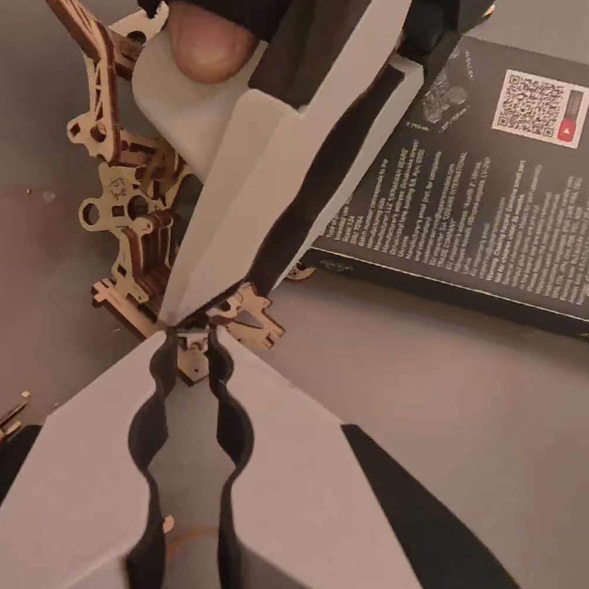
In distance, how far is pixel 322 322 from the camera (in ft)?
0.668

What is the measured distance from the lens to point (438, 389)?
0.202 metres

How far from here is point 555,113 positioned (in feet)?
0.743

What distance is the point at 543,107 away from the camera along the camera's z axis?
0.742 feet

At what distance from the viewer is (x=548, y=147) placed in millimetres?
220

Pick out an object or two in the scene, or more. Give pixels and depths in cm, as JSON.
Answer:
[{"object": "black printed box", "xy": [542, 194], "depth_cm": 21.1}, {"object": "model", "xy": [116, 206], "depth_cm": 15.2}]

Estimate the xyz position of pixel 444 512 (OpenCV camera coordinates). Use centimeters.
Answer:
(2.3, 3.6, 7.9)

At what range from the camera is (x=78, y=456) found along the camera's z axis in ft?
0.248

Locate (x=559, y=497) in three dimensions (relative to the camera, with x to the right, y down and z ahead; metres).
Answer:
(0.097, 0.080, 0.194)

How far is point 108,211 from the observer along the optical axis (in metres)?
0.152

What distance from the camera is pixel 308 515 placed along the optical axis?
7.3 centimetres
